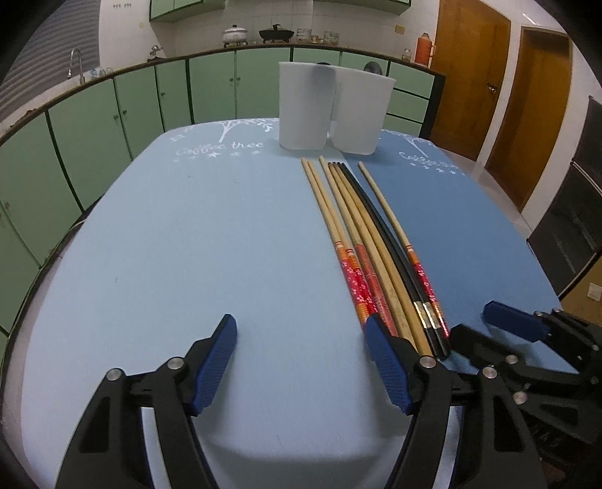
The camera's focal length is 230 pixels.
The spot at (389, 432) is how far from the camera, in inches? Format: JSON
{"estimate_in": 3.5}

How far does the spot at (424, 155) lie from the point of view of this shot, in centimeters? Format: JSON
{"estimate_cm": 34.2}

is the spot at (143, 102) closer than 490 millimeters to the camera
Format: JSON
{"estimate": false}

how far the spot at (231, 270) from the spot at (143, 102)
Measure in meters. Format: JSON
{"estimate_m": 1.770}

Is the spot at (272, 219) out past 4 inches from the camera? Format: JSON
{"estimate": true}

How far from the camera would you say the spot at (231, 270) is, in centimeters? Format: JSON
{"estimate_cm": 15.4}

